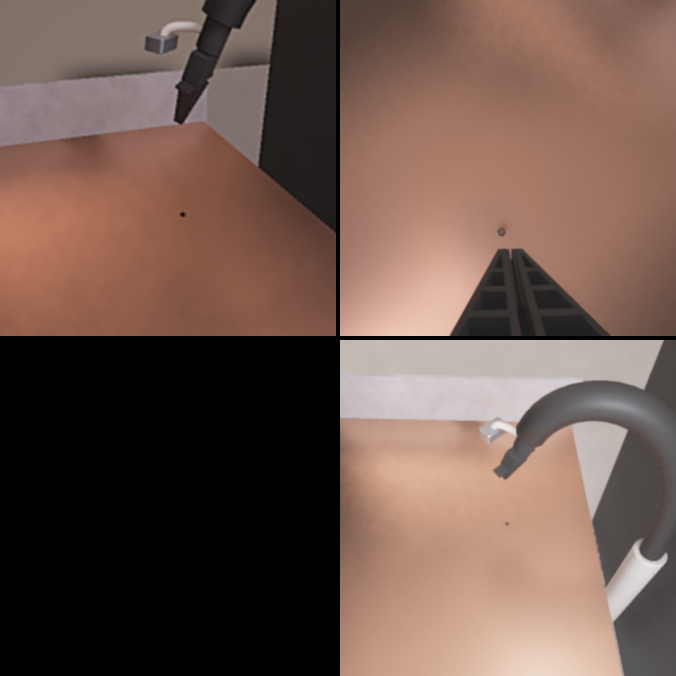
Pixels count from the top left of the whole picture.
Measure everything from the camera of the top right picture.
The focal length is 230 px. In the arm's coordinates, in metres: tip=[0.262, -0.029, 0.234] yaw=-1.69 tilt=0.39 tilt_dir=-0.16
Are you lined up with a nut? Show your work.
Nut: pixel (503, 233)
Spot straight below the gripper: (493, 229)
Gap right in the picture ≈ 0.014 m
Gap up in the picture ≈ -0.005 m
Picture right, in the arm's axes = (cos(yaw), sin(yaw)) = (cos(-1.69), sin(-1.69)) = (-0.119, -0.993)
Picture up, in the arm's axes = (-sin(yaw), cos(yaw)) = (0.993, -0.119)
Move = gap right × picture right + gap up × picture up = 0.014 × (-0.119, -0.993) + (-0.005) × (0.993, -0.119) = (-0.007, -0.013) m
Goal = tip + move = (0.262, -0.029) + (-0.007, -0.013) = (0.255, -0.042) m
Distance to move = √((-0.007)² + (-0.013)²) = 0.015 m
Lined up (within 0.02 m)? 0.015 < 0.02, so yes
